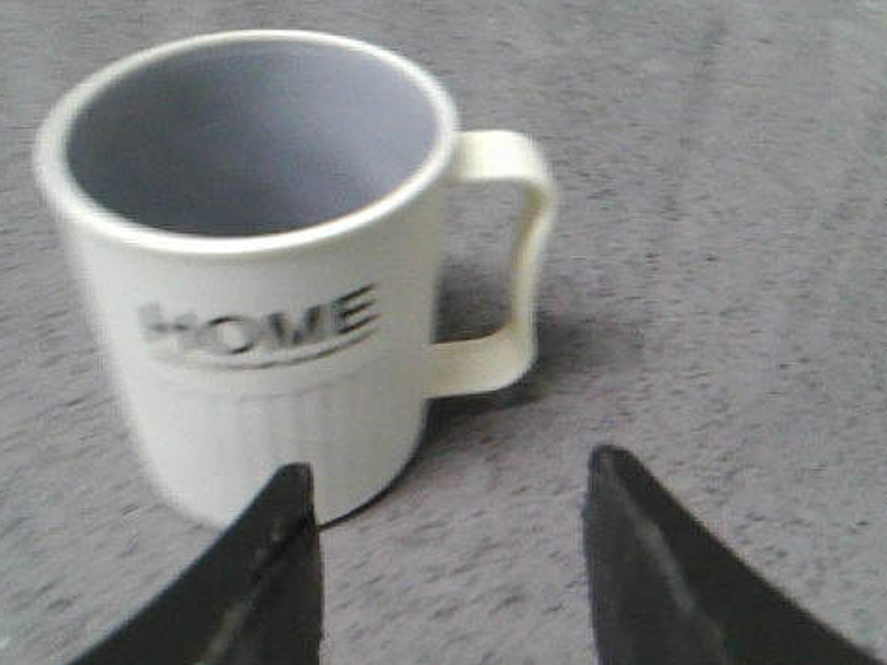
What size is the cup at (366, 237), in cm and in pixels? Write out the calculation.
Physical span ≈ 10.6 cm
Endpoints: (97, 337), (547, 171)
Span in pixels = √((547 - 97)² + (337 - 171)²) = 480 px
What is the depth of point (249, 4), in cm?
44.2
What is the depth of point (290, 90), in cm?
23.1
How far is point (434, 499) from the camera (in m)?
0.240
